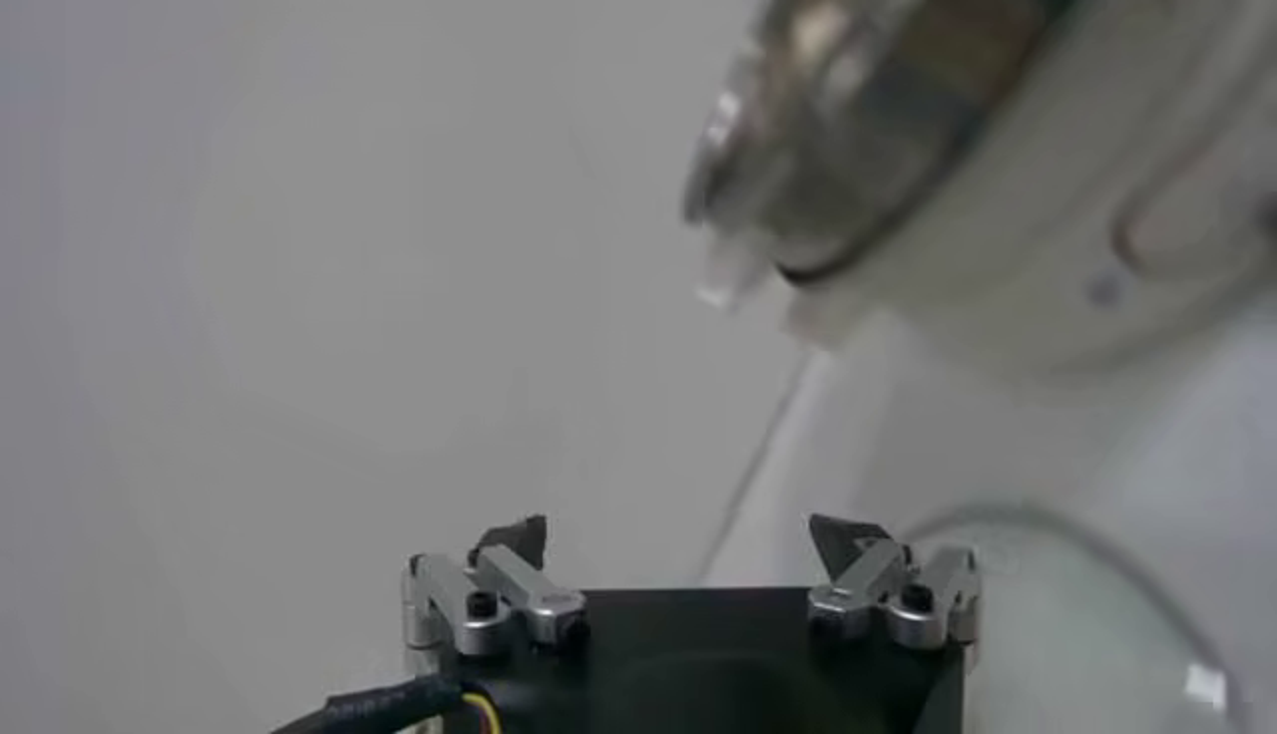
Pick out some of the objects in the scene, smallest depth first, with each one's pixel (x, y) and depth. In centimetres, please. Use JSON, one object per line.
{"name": "white cylindrical appliance", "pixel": [1028, 184], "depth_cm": 25.7}
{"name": "clear glass lid", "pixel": [1076, 637], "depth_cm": 29.5}

